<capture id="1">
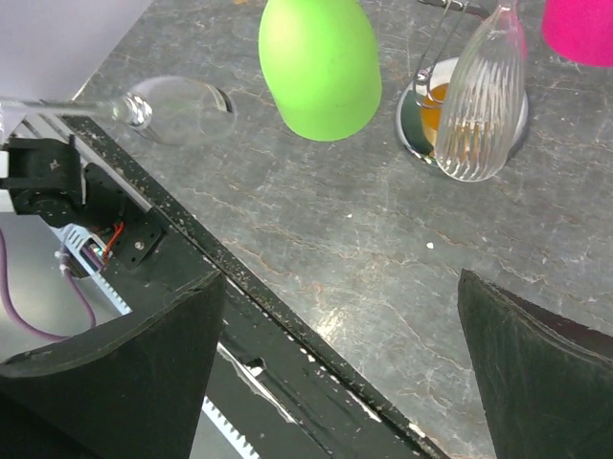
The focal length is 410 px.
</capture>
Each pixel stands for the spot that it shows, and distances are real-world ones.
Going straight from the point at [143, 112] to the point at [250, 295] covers 25.0 centimeters.
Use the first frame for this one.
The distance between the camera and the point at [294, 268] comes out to 48.3 centimeters.
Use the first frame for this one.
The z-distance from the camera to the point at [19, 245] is 67.2 centimeters.
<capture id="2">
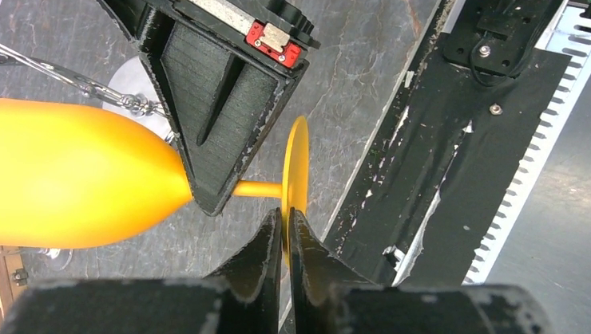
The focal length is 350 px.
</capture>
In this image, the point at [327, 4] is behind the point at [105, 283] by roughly 35.4 centimeters.
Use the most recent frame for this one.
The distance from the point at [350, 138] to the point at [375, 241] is 10.9 centimeters.
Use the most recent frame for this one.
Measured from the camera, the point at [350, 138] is 36.4 centimeters away.
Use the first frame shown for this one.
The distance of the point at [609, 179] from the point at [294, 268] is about 34.0 centimeters.
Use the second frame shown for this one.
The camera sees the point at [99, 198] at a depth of 15.8 centimeters.
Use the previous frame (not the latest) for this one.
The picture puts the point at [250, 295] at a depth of 49.6 centimeters.
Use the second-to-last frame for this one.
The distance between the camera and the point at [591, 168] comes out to 38.7 centimeters.
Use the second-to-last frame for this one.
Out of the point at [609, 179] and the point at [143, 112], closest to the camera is the point at [143, 112].
